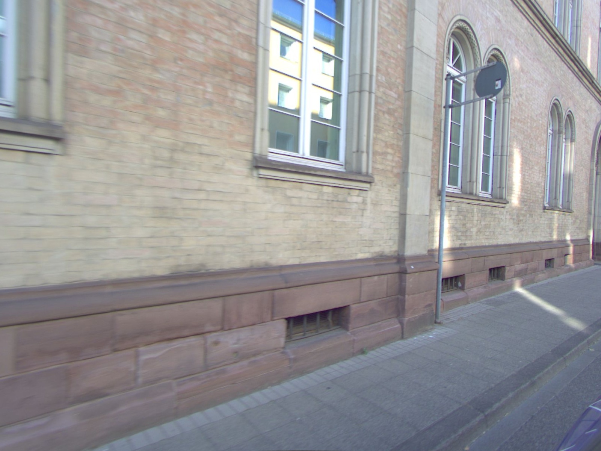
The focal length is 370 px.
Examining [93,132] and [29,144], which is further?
[93,132]

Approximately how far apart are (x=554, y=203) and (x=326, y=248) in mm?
9445

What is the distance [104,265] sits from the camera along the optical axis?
231 cm

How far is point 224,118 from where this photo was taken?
2.84 metres

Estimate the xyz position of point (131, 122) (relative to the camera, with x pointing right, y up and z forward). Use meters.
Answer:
(-1.09, 0.64, 2.40)

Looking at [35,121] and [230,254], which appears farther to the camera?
[230,254]

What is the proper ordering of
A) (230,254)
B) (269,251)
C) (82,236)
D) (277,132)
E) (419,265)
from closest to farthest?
(82,236), (230,254), (269,251), (277,132), (419,265)

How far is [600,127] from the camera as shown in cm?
1285

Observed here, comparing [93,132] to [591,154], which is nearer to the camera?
[93,132]

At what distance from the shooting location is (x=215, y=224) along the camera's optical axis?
2843mm

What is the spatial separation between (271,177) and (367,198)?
1309 millimetres

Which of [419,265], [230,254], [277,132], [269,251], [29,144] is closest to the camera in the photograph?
[29,144]

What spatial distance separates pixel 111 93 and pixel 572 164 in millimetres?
12807

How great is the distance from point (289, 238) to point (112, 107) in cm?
170

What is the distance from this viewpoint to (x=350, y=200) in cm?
389

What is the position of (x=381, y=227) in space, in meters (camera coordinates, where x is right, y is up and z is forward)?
(0.93, -0.03, 4.25)

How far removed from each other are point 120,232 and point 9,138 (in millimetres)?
748

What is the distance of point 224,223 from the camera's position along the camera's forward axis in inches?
114

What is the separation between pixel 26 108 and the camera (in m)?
2.05

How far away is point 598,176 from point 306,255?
16475 millimetres

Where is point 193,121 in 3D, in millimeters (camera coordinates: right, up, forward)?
(-769, 720, 2669)

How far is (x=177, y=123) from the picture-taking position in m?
2.60

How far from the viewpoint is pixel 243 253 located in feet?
9.93
